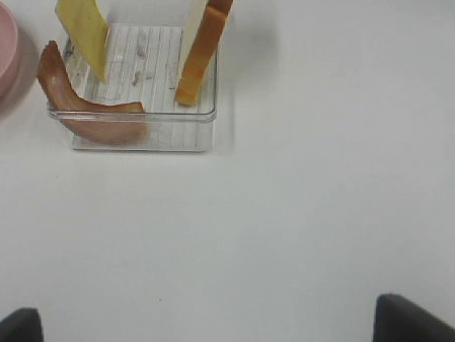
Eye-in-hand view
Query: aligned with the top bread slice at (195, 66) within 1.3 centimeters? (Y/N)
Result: N
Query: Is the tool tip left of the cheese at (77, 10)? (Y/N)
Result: N
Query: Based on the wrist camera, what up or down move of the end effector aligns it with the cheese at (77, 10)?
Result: Target offset 7.1 centimeters up.
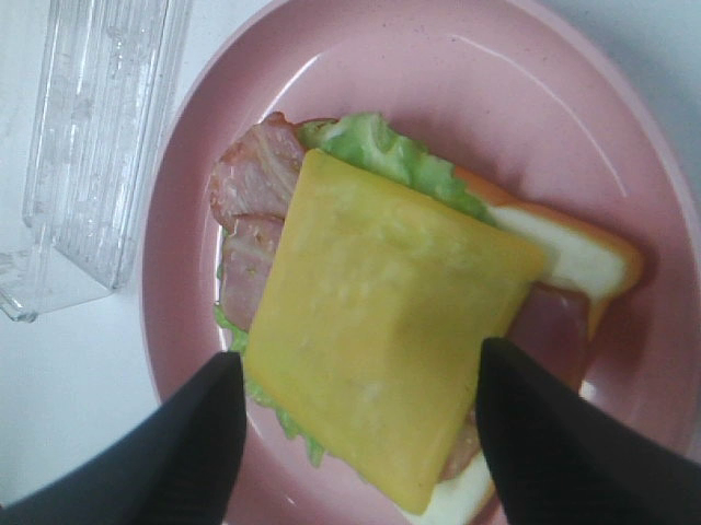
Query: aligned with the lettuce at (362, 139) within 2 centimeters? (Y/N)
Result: N
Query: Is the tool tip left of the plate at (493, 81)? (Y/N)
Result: Y
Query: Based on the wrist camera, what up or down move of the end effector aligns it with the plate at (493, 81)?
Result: Target offset 5.8 centimeters up.
